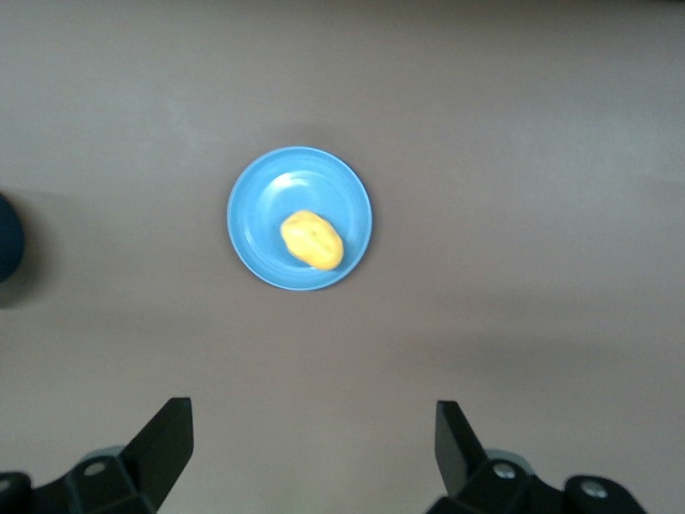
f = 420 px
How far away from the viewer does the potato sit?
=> 54.9cm
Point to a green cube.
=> Not visible
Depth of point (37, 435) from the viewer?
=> 65.3cm
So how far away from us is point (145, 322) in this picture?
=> 62.4cm
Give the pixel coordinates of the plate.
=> (257, 203)
